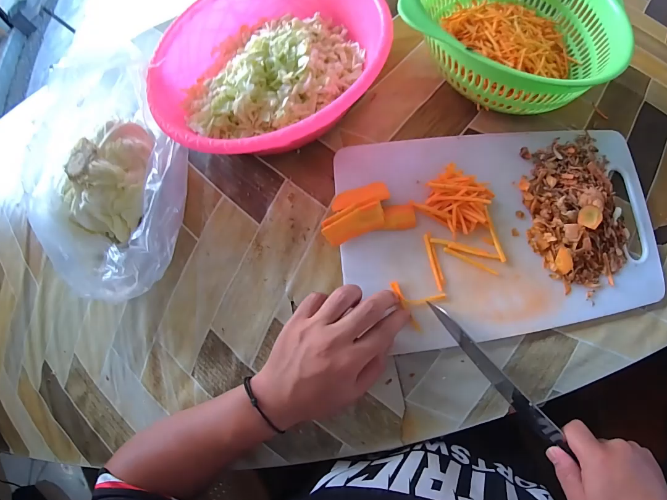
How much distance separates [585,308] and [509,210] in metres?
0.124

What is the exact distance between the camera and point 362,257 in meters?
0.343

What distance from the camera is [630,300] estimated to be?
292mm

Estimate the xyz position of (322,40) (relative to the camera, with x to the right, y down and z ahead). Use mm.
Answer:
(-20, -225, 368)

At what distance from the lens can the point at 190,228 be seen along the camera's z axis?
38.4cm

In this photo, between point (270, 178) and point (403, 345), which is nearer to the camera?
point (403, 345)

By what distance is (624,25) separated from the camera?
0.240m

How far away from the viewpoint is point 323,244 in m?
0.361

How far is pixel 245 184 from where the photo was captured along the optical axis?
0.383 m

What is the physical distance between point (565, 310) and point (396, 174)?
208 millimetres

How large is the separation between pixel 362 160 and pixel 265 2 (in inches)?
9.42

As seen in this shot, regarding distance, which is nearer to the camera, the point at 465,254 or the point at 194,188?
the point at 465,254

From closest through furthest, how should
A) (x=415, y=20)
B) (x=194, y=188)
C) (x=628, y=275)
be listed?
(x=415, y=20), (x=628, y=275), (x=194, y=188)

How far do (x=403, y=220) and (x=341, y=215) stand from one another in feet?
0.187

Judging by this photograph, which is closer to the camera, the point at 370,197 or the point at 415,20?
the point at 415,20

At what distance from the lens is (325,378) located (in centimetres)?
27.6

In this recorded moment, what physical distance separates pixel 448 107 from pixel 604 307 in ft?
0.862

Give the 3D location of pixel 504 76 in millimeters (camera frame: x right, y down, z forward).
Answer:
(130, -138, 256)

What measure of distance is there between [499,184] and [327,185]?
0.551ft

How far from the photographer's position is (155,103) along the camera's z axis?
12.68 inches

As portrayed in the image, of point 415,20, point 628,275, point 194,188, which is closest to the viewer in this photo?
point 415,20

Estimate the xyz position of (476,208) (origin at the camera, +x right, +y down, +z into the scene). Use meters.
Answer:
(0.129, -0.037, 0.326)

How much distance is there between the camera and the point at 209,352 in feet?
1.150
